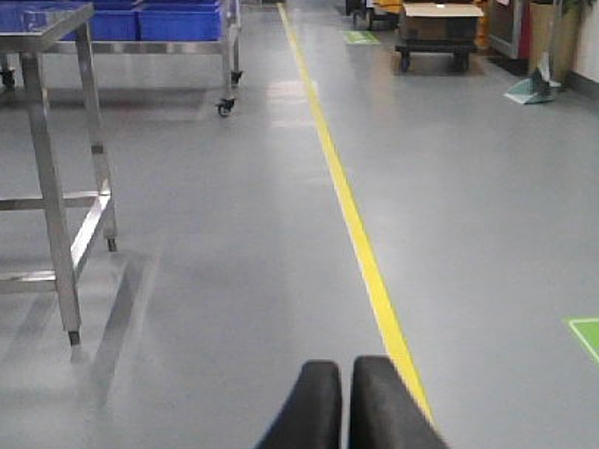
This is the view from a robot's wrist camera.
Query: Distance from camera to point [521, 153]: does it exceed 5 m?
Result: No.
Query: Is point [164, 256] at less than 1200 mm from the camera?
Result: No.
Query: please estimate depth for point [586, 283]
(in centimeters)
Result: Point [586, 283] sits about 214 cm away.
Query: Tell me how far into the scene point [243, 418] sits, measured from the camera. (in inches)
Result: Estimated at 63 in.
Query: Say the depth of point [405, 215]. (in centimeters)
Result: It's 266 cm away.
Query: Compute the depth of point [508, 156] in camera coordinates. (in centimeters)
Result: 329 cm from the camera.
